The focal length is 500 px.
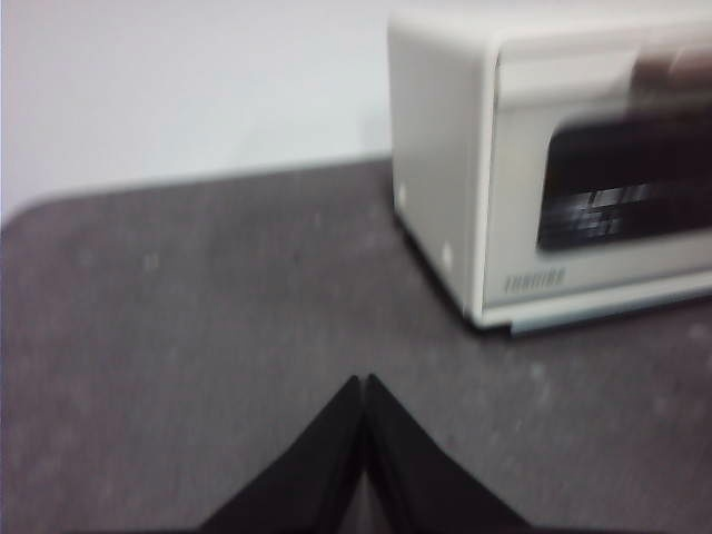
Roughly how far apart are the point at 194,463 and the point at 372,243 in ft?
0.91

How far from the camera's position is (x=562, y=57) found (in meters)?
0.25

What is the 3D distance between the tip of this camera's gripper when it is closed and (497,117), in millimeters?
189

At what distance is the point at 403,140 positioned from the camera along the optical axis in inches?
16.77

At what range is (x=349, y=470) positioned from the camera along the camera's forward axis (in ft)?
0.32

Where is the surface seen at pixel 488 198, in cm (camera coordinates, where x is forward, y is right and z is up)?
(28.7, 7.1, 3.9)

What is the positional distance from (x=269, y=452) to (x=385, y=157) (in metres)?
0.52

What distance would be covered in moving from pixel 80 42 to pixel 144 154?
0.15 m

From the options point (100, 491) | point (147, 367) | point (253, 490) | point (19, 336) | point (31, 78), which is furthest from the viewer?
point (31, 78)

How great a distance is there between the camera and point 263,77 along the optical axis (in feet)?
2.19

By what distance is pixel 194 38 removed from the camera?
24.74 inches

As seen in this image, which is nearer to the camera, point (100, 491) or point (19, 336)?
point (100, 491)

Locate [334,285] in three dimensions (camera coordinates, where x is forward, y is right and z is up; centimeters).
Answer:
(44.2, -2.7, -1.5)

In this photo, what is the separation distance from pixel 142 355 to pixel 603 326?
337 millimetres

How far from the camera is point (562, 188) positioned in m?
0.29

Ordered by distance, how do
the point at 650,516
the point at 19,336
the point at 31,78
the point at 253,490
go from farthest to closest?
the point at 31,78
the point at 19,336
the point at 650,516
the point at 253,490

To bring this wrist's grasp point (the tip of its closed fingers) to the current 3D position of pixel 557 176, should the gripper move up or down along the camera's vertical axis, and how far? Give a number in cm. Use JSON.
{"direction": "up", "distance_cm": 8.2}

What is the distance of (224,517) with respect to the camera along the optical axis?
0.219ft

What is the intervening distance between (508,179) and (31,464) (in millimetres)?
321

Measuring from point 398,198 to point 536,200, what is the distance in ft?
0.66

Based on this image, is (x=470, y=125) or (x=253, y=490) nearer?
(x=253, y=490)

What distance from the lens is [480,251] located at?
0.30 m

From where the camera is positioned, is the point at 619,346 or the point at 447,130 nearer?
the point at 447,130

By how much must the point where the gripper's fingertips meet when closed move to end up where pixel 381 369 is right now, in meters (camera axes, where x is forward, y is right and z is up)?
(0.220, 0.010, -0.040)

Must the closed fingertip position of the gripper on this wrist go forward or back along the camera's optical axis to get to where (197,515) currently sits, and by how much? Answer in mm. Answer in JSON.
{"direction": "forward", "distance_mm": 137}

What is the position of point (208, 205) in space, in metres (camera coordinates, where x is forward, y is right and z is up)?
(0.622, -0.192, 0.077)

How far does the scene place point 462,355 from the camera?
0.35 meters
